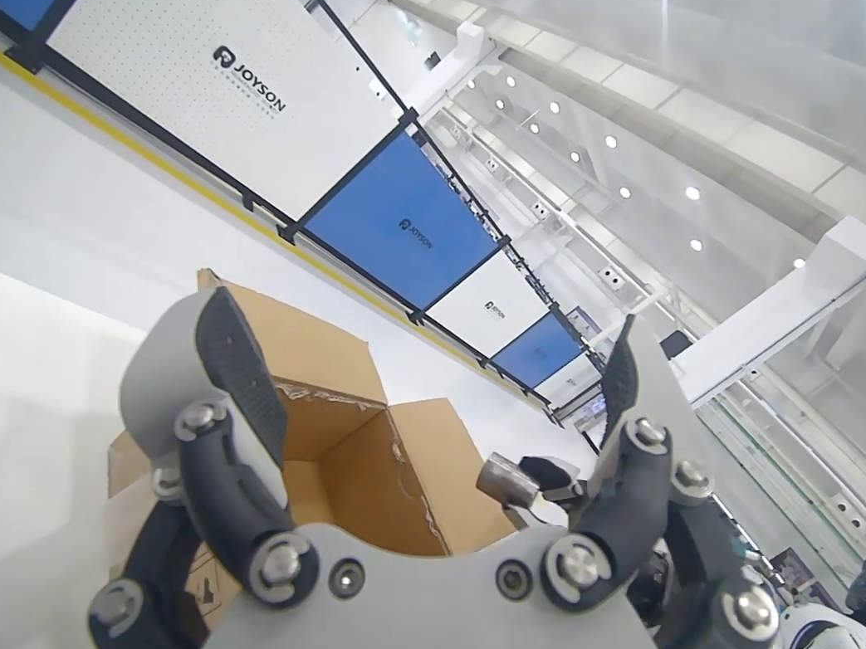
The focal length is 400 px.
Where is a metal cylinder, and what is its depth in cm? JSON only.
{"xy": [500, 480], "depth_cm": 35.4}
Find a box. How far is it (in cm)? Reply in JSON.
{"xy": [389, 474], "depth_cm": 56.3}
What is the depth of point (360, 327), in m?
2.749
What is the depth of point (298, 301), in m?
2.258
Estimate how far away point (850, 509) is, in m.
6.557
